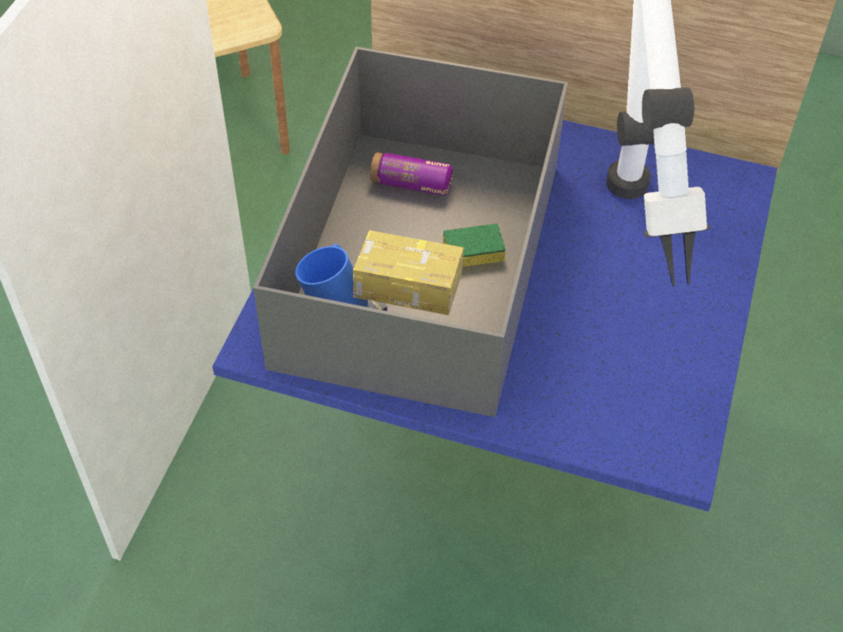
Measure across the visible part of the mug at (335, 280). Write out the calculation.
Physical size: about 8.5 cm
Edge pixels: (305, 294), (353, 272)
Size in the image = sqrt((353 - 305)^2 + (294 - 272)^2) = 53 px
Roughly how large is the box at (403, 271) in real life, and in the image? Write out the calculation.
Physical size: about 16.8 cm
Edge pixels: (356, 262), (459, 282)
Size in the image = sqrt((459 - 356)^2 + (282 - 262)^2) = 105 px
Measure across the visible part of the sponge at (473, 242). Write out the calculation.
Physical size: about 7.2 cm
Edge pixels: (471, 227), (476, 264)
Size in the image = sqrt((476 - 471)^2 + (264 - 227)^2) = 37 px
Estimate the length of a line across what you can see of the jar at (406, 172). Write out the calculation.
Physical size: about 15.5 cm
Edge pixels: (371, 166), (451, 180)
Size in the image = sqrt((451 - 371)^2 + (180 - 166)^2) = 81 px
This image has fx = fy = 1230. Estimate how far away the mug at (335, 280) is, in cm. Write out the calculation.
Depth = focal length * physical size / size in the image = 1230 * 8.5 / 53 = 197.3 cm
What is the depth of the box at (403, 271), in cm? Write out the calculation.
Depth = focal length * physical size / size in the image = 1230 * 16.8 / 105 = 196.8 cm
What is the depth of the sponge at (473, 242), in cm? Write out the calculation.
Depth = focal length * physical size / size in the image = 1230 * 7.2 / 37 = 239.4 cm
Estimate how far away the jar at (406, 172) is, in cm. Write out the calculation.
Depth = focal length * physical size / size in the image = 1230 * 15.5 / 81 = 235.4 cm
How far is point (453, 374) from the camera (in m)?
1.974
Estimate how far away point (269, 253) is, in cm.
196.4
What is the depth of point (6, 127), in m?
1.941
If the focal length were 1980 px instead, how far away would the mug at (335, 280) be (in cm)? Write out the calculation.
Depth = focal length * physical size / size in the image = 1980 * 8.5 / 53 = 317.5 cm
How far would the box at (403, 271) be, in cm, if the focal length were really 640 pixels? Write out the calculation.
Depth = focal length * physical size / size in the image = 640 * 16.8 / 105 = 102.4 cm
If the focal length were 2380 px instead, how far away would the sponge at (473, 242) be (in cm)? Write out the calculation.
Depth = focal length * physical size / size in the image = 2380 * 7.2 / 37 = 463.1 cm
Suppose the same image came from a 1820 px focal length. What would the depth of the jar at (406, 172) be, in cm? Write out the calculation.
Depth = focal length * physical size / size in the image = 1820 * 15.5 / 81 = 348.3 cm
